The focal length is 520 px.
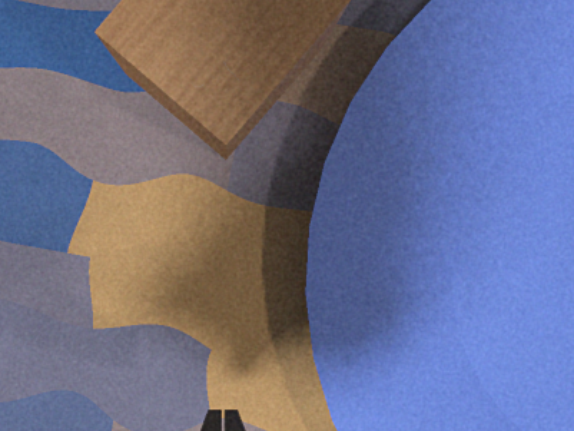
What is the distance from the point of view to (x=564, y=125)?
0.20 meters

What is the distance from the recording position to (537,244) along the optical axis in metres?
0.20

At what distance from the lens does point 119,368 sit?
0.18 meters

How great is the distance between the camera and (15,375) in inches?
7.02

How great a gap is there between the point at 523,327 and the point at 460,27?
0.11 m

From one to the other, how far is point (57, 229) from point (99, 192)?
2.0cm

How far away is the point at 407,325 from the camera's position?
0.18 meters

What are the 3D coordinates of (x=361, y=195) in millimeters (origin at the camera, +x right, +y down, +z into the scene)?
(24, -7, 179)

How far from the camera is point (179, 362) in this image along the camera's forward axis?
18.5cm

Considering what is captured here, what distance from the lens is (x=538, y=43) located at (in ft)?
0.62

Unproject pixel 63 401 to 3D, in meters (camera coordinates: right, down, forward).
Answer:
(-0.081, 0.068, 0.181)

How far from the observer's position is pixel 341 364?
7.00 inches
